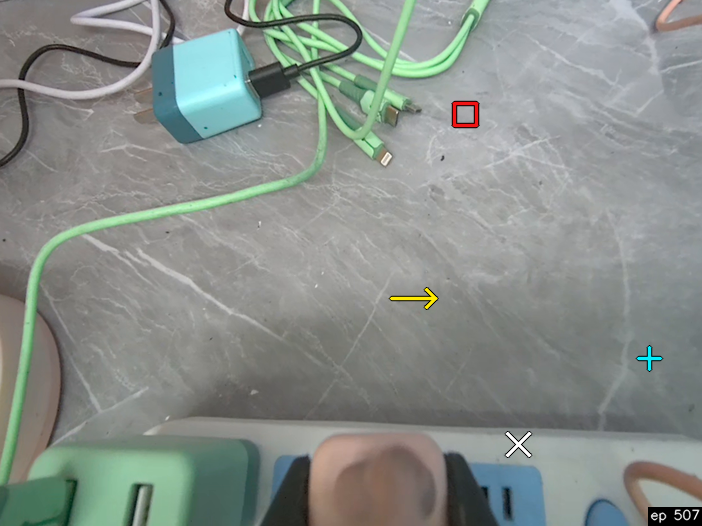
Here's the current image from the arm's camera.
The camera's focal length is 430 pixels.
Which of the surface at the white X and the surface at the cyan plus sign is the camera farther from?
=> The surface at the cyan plus sign
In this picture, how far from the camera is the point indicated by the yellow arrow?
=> Approx. 0.180 m
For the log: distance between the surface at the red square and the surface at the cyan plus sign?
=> Approx. 0.126 m
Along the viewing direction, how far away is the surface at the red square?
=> Approx. 0.205 m
